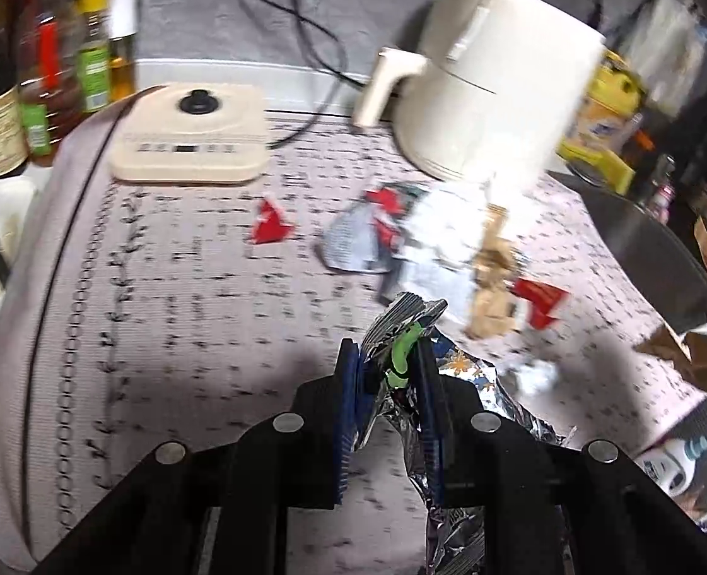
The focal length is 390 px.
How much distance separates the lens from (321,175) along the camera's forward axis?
0.415 meters

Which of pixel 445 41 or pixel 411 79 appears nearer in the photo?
pixel 445 41

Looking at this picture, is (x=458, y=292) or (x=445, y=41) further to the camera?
(x=445, y=41)

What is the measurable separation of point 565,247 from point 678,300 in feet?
0.824

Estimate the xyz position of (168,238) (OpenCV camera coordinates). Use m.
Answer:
(-0.158, -0.039, 0.303)

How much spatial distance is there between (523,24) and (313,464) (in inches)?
16.18

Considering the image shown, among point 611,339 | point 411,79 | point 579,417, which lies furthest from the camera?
point 411,79

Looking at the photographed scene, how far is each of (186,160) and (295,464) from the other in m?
0.335

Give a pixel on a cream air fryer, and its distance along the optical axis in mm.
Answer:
(490, 76), 347 mm

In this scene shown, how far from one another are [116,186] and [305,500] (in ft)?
1.216

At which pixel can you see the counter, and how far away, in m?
(181, 290), 0.273 m

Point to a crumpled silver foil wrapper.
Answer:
(415,397)

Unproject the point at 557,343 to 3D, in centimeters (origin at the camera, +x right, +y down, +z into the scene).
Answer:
(18.8, 5.5, 32.4)

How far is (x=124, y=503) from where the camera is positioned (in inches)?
2.28

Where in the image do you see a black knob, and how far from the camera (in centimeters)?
[198, 103], 40.2 centimeters

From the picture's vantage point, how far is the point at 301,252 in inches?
12.94

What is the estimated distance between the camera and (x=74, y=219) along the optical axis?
28.6 cm

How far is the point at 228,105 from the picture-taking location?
1.394 ft

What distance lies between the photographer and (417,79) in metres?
0.424

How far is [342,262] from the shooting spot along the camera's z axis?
0.995 ft

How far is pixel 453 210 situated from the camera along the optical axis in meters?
0.300
